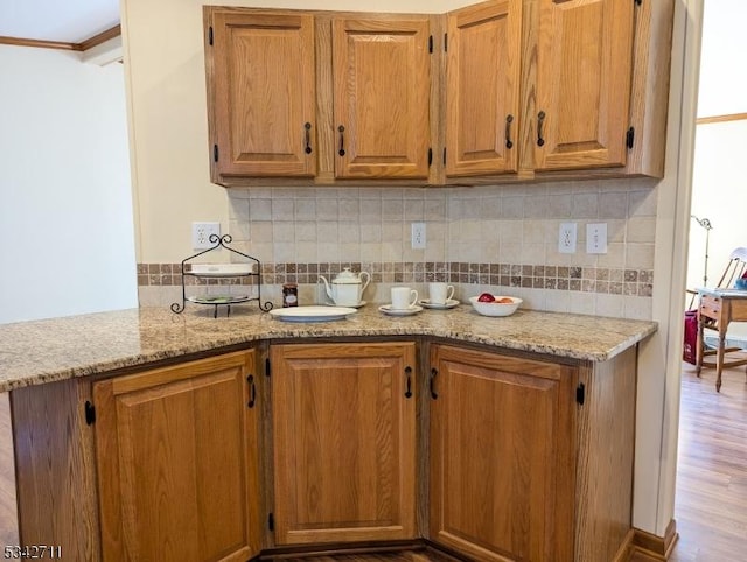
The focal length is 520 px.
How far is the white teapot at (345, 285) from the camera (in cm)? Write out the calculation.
Opposite edges: (319, 278), (370, 278)
True span ~ 22.0 cm
Span in pixels = 370 - 319 = 51 px
Depth = focal length * true span / span in pixels = 520 * 22.0 / 51 = 224.3 cm
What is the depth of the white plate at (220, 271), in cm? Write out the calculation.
Opposite edges: (184, 272), (254, 271)
True span ~ 27.8 cm
Span in pixels = sqrt((254 - 184)**2 + (272 - 271)**2) = 70 px
Depth = focal length * true span / span in pixels = 520 * 27.8 / 70 = 206.5 cm
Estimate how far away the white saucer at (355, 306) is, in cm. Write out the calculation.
Opposite edges: (324, 304), (367, 303)
True span ~ 18.3 cm
Span in pixels = sqrt((367 - 324)**2 + (304 - 303)**2) = 43 px
Depth = focal length * true span / span in pixels = 520 * 18.3 / 43 = 221.3 cm
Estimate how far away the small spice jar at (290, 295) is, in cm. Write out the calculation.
Opposite edges: (289, 282), (290, 307)
True span ~ 10.4 cm
Span in pixels = sqrt((290 - 289)**2 + (307 - 282)**2) = 25 px
Depth = focal length * true span / span in pixels = 520 * 10.4 / 25 = 216.3 cm
